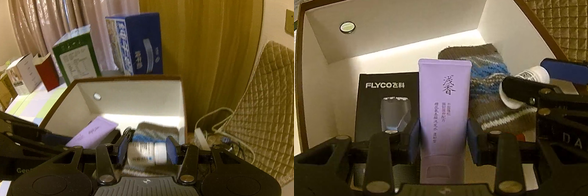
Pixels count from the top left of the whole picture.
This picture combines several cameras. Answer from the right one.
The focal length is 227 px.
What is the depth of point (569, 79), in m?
0.185
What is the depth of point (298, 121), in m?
0.137
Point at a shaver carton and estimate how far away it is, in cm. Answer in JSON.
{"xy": [384, 99], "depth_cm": 23.3}
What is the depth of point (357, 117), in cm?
21.7
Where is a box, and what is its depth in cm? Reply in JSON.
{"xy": [396, 20], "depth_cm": 28.1}
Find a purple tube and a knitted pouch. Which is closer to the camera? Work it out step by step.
Purple tube: pixel (445, 99), depth ≈ 13.9 cm
Knitted pouch: pixel (481, 74), depth ≈ 27.6 cm
Depths: 13.9 < 27.6
Answer: purple tube
